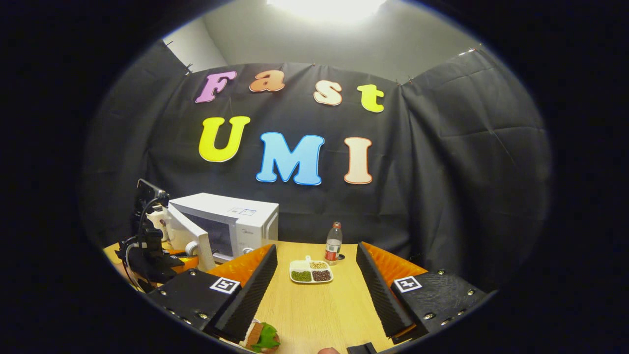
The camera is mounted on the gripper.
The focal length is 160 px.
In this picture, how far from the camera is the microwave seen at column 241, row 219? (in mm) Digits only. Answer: 410
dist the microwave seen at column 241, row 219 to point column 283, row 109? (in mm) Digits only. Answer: 724
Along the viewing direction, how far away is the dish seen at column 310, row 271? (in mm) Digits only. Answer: 472
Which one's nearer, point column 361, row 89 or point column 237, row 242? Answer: point column 237, row 242
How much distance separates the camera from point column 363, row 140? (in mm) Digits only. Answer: 865
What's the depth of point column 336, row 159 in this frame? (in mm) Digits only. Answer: 842
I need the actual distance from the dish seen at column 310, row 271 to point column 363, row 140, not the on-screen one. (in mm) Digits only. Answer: 804
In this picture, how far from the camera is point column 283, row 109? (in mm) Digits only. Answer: 817
